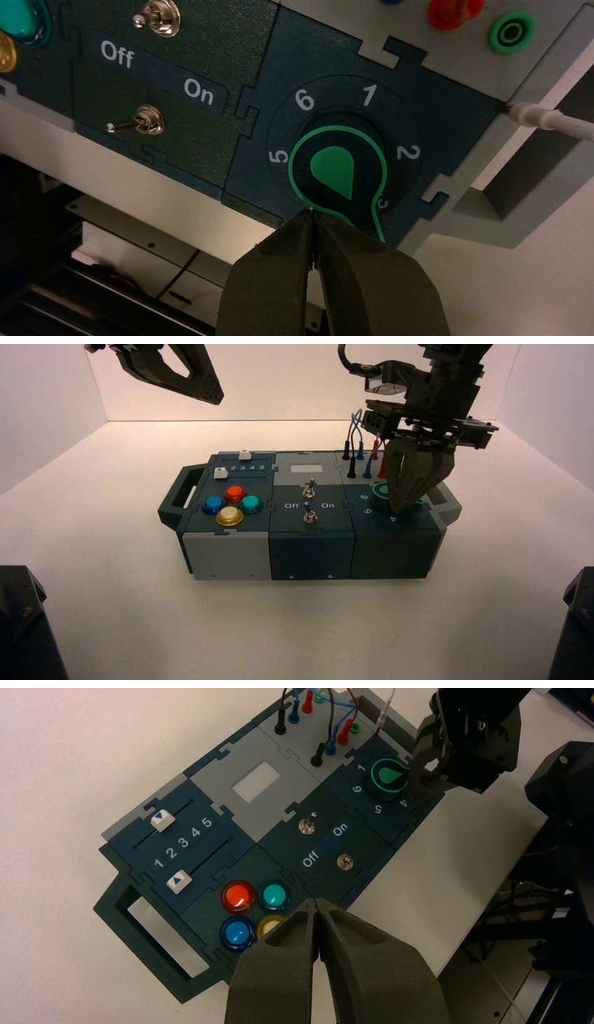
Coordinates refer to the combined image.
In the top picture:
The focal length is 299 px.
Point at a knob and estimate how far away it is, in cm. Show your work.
Pixel: (338, 175)
Opposite edges: (289, 173), (387, 179)
Size in the image = √((387 − 289)² + (179 − 173)²) = 98 px
True size ≈ 4.1 cm
Depth = focal length × true size / size in the image = 299 × 4.1 / 98 = 12.5 cm
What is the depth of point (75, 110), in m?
0.169
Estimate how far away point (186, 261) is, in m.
0.481
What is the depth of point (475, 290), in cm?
26.5
